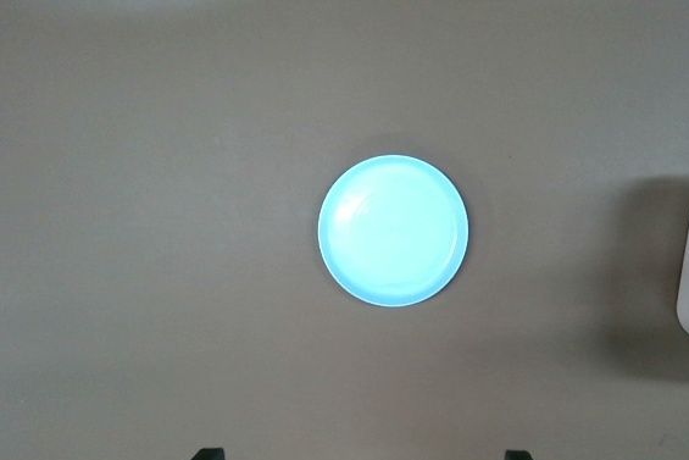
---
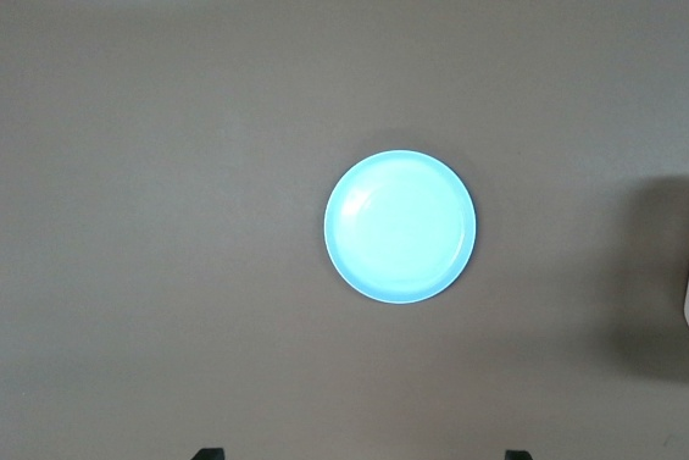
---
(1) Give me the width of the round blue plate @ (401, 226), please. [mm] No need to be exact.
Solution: 184 millimeters
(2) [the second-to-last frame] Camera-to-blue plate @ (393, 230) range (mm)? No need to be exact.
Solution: 594 millimeters
